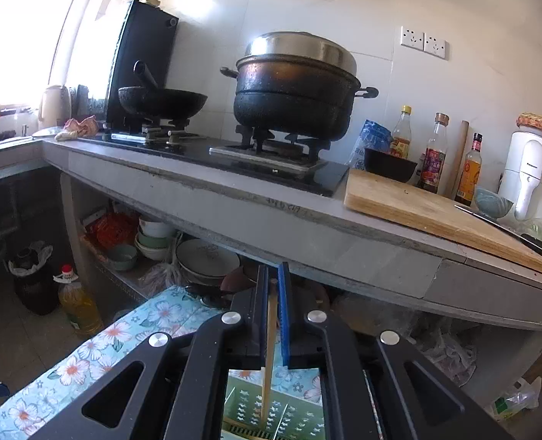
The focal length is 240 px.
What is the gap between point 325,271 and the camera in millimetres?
269

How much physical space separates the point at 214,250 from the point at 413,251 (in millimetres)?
664

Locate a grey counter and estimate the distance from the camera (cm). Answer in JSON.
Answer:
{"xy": [311, 225], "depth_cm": 25.8}

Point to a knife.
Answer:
[510,233]

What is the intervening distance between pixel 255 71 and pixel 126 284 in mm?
700

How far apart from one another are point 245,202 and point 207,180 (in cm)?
6.3

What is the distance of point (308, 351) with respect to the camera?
6.9cm

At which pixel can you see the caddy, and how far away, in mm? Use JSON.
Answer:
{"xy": [273, 417], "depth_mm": 203}

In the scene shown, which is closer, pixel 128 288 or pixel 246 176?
pixel 246 176

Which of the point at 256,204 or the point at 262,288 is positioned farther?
the point at 256,204

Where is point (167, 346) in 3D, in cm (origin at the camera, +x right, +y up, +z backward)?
(-3.4, -4.2, -6.4)

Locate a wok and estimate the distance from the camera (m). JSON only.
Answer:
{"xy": [162, 101], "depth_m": 0.530}

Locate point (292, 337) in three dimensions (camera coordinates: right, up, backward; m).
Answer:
(0.008, -0.041, -0.075)

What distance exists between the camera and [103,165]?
14.87 inches

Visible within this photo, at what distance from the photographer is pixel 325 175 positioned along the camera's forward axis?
0.441 m

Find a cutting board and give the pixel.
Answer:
(426, 211)

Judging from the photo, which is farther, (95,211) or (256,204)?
(95,211)

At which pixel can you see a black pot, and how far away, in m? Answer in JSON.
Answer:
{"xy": [296, 95], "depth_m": 0.389}

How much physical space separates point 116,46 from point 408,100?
3.719ft

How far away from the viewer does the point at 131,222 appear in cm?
84.4

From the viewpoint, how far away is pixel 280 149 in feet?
1.648

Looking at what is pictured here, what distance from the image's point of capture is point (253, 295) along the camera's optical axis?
0.323 ft

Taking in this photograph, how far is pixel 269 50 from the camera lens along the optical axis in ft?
1.224
